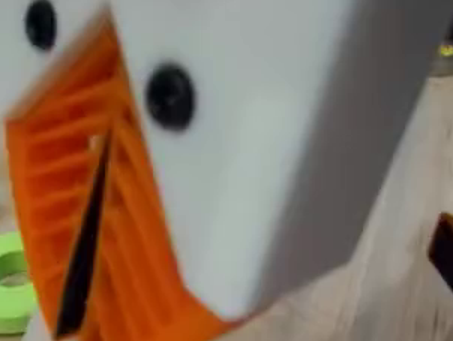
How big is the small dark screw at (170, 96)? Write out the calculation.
True size: about 1.1 cm
Endpoints: (170, 63), (170, 129)
Apparent size = 129 - 63 = 66 px
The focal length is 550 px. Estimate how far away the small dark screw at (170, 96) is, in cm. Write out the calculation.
Depth = focal length * true size / apparent size = 550 * 1.1 / 66 = 9.2 cm
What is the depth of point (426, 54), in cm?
8.5
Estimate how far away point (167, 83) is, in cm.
9.4
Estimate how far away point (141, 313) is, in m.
0.124
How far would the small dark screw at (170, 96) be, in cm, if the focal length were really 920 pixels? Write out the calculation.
Depth = focal length * true size / apparent size = 920 * 1.1 / 66 = 15.3 cm
